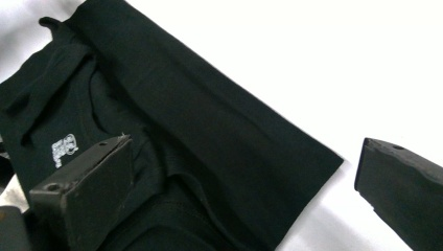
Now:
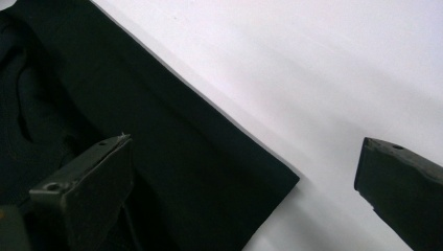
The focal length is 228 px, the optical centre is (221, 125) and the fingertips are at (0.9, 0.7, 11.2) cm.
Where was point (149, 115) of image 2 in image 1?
[205, 110]
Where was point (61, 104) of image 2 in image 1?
[124, 102]
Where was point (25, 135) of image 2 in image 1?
[100, 128]
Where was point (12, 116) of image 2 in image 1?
[86, 112]
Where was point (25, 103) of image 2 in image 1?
[98, 100]
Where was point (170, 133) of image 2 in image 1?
[226, 125]
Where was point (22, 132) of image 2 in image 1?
[97, 125]
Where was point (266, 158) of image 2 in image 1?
[311, 143]
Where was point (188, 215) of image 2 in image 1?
[247, 193]
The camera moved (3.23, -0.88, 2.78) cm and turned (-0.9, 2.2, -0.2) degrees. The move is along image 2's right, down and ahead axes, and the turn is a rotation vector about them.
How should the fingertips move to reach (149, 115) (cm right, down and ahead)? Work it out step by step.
Match in image 1: (205, 110)
Lens distortion: small
Without the rotation = (205, 110) rotated by (0.9, -2.2, 0.2) degrees = (196, 106)
Parallax in x = 196 - 149 = 47 px
Pixels from centre = 196 - 221 = -25 px
Depth = (focal length * move right - pixels from centre * move ahead) / parallax = (228 * 3.23 - (-25) * 2.78) / 47 = (736.44 - (-69.5)) / 47 = 805.94 / 47 = 17.1 cm
Right of the camera = (x - centre x) * depth / focal length = (149 - 221) * 17.1 / 228 = -5.4 cm
Down from the camera = (y - centre y) * depth / focal length = (115 - 125) * 17.1 / 228 = -0.8 cm
From the fingertips = (right, down, depth) - fingertips = (-5.4, -0.8, 17.1) - (0.9, 0.7, 11.2) = (-6.3, -1.5, 5.9) cm
If I closed now, would that point be between the fingertips? no
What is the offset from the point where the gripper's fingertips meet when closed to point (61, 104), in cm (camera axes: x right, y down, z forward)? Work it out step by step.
Match in image 1: (124, 102)
Lens distortion: small
Without the rotation = (124, 102) rotated by (0.9, -2.2, 0.2) degrees = (113, 98)
Parallax in x = 113 - 61 = 52 px
Pixels from centre = 113 - 221 = -108 px
Depth = (focal length * move right - pixels from centre * move ahead) / parallax = (228 * 3.23 - (-108) * 2.78) / 52 = (736.44 - (-300.24)) / 52 = 1036.68 / 52 = 19.9 cm
Right of the camera ~ -14.1 cm
Down from the camera ~ -1.9 cm
From the fingertips = (right, down, depth) - fingertips = (-14.1, -1.9, 19.9) - (0.9, 0.7, 11.2) = (-15.0, -2.6, 8.7) cm
If I closed now, would that point be between the fingertips? no
